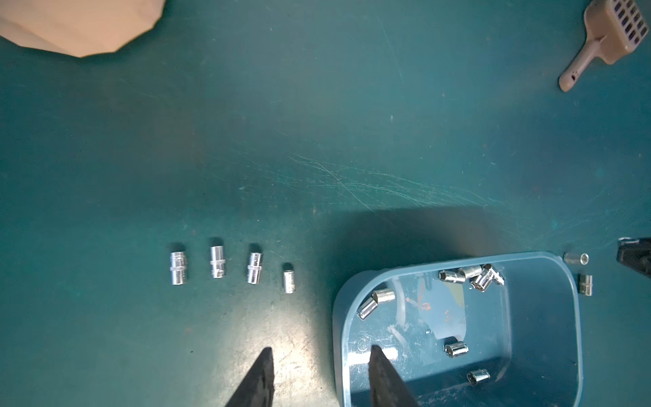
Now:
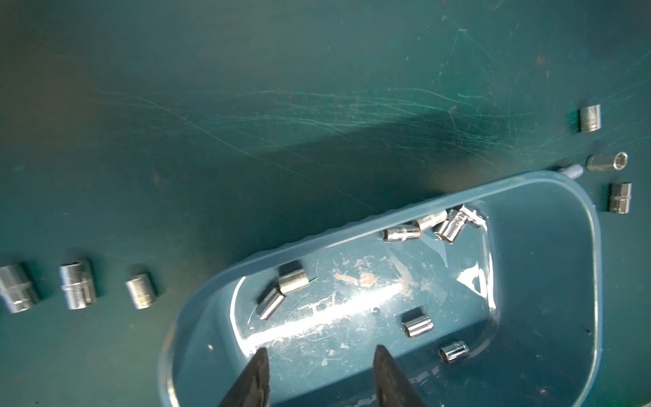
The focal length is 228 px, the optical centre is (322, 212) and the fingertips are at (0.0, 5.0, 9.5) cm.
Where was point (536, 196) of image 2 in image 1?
[539, 268]
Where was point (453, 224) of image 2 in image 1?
[485, 278]
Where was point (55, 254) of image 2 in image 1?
[242, 245]
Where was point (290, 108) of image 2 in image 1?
[396, 186]
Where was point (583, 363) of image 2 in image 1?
[571, 388]
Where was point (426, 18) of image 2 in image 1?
[474, 153]
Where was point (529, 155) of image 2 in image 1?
[528, 243]
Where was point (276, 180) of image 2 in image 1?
[380, 227]
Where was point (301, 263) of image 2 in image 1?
[388, 284]
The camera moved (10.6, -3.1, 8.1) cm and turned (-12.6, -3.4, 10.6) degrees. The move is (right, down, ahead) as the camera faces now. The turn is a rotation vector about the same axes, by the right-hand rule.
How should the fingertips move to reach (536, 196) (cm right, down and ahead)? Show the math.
Same point in image 1: (539, 268)
Lens distortion: small, but non-square pixels can throw off triangulation
Depth ≈ 13.4 cm
Right of the camera = (x - centre x) · depth / focal length = (536 - 322) · 13.4 / 228 = 12.6 cm
Down from the camera = (y - centre y) · depth / focal length = (196 - 212) · 13.4 / 228 = -0.9 cm
Offset = (right, down, depth) - fingertips = (12.6, -0.9, 13.4) - (0.0, 5.0, 9.5) = (12.6, -5.9, 3.9) cm
Between the fingers? no
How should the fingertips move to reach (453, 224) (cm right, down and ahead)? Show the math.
Same point in image 1: (485, 278)
Lens distortion: small
Without the rotation = (485, 278) rotated by (12.6, 3.4, -10.6) degrees = (507, 196)
Shift in x = 507 - 453 = 54 px
Pixels from centre = 507 - 322 = 185 px
Depth = (focal length · move right - pixels from centre · move ahead) / shift = (228 · 10.6 - 185 · 8.1) / 54 = (2416.8 - 1498.5) / 54 = 918.3 / 54 = 17.0 cm
Right of the camera = (x - centre x) · depth / focal length = (453 - 322) · 17.0 / 228 = 9.8 cm
Down from the camera = (y - centre y) · depth / focal length = (224 - 212) · 17.0 / 228 = 0.9 cm
Offset = (right, down, depth) - fingertips = (9.8, 0.9, 17.0) - (0.0, 5.0, 9.5) = (9.8, -4.1, 7.5) cm
Between the fingers? no
